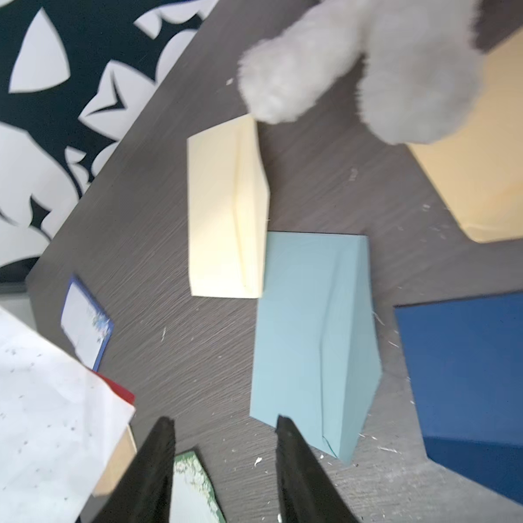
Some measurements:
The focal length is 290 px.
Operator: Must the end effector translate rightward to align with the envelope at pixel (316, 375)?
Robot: yes
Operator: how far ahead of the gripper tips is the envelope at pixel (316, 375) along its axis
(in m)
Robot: 0.175 m
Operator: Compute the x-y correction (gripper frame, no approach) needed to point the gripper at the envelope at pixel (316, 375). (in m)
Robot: right 0.093 m; down 0.158 m
